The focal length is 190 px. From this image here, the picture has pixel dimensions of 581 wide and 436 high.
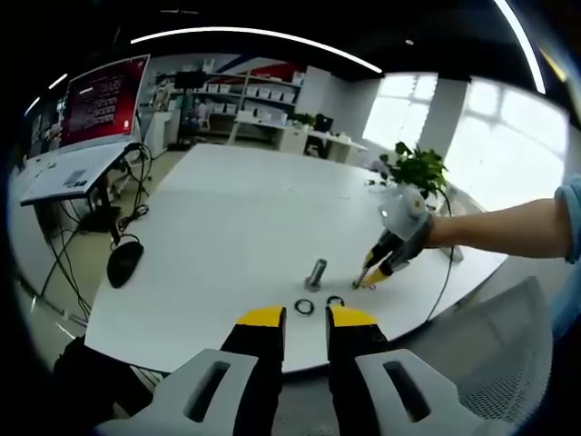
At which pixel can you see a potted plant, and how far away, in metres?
(416,168), 0.866 metres

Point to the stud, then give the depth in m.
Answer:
(315, 272), 0.342 m

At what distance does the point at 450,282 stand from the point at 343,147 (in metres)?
3.15

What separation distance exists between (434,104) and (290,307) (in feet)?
10.79

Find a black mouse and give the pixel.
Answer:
(124, 262)

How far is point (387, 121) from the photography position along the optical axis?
3.11 metres

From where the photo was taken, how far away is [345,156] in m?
3.19

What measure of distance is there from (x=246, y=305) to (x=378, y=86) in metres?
4.67

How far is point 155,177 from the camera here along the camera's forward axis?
1.88 m

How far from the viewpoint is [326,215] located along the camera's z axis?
24.45 inches

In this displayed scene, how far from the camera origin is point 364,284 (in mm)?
393

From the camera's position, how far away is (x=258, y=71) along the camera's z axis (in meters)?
3.79

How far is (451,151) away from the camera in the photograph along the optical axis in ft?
6.15

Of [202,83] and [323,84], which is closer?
[202,83]

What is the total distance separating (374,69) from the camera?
318.9cm

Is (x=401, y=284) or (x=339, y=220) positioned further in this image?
(x=339, y=220)

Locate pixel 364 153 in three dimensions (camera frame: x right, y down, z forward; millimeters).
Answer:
(1201, -1276, 3408)

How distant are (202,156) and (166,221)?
1.842 feet

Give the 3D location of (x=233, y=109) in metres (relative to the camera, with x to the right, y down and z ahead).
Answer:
(-1.721, -2.809, 4.076)

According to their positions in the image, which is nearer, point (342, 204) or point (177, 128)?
point (342, 204)
